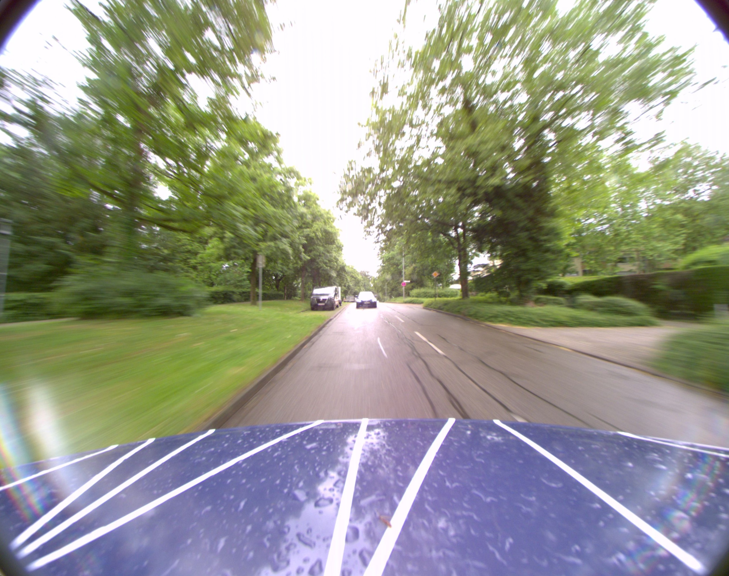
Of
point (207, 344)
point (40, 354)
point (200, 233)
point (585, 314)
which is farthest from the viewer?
point (200, 233)

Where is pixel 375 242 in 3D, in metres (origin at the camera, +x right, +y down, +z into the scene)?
(0.63, -3.39, 17.89)

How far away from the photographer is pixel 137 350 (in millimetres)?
5055

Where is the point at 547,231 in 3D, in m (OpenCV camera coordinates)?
(8.83, -2.87, 12.48)

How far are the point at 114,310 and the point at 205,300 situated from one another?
2200mm

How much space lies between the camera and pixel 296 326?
975 cm

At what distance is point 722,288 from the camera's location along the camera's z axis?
932 cm

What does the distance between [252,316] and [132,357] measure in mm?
6601

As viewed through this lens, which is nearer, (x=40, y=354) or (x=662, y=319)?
(x=40, y=354)

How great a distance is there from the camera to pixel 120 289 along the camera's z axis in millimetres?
6574

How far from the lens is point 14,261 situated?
36.9 ft

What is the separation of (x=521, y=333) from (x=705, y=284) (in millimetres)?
7230

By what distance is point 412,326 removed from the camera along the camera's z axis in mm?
10996

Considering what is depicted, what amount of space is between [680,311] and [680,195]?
1462 inches

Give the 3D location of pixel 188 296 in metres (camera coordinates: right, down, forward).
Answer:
(-5.25, 0.17, 7.57)

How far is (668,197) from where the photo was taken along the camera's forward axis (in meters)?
29.0

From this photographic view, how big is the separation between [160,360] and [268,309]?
11.4m

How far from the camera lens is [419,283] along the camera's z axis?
41.7 m

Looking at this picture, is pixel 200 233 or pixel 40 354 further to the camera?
pixel 200 233

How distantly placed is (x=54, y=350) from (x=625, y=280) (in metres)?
21.0

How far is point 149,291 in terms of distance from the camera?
703 cm

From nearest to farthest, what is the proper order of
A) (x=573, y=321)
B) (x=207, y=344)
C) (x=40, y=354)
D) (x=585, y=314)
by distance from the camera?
(x=40, y=354) → (x=207, y=344) → (x=573, y=321) → (x=585, y=314)

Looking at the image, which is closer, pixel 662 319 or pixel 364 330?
pixel 364 330
